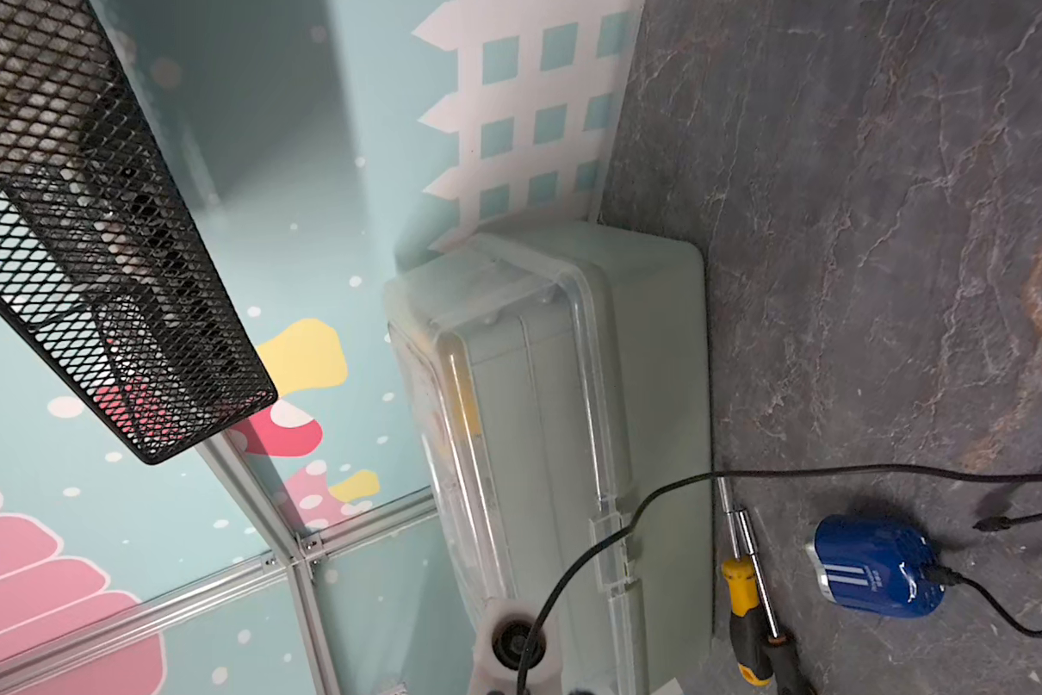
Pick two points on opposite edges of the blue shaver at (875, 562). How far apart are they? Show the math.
Physical size ≈ 5.4 cm
Edges: (872, 612), (879, 518)
Size in pixels = √((879 - 872)² + (612 - 518)²) = 94 px
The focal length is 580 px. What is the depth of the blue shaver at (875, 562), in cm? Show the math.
Distance = focal length · physical size / size in pixels = 580 · 5.4 / 94 = 33.3 cm
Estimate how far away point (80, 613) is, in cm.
79.7
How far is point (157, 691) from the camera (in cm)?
80.3
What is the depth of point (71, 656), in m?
0.811
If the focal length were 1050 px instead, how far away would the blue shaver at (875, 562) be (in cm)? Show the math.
Distance = focal length · physical size / size in pixels = 1050 · 5.4 / 94 = 60.3 cm
